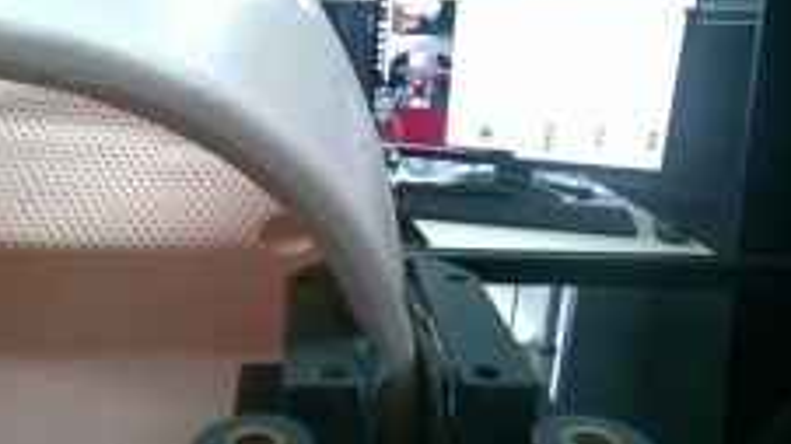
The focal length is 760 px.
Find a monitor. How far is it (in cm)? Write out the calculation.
Pixel: (526, 68)
Edge pixels: (374, 71), (675, 77)
Apparent size = √((675 - 374)² + (77 - 71)²) = 301 px
Actual size ≈ 58.2 cm
Distance from the camera = focal length · actual size / apparent size = 760 · 58.2 / 301 = 147.0 cm
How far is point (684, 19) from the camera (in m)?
1.404
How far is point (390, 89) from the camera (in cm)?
159.2
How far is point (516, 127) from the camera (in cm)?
155.8
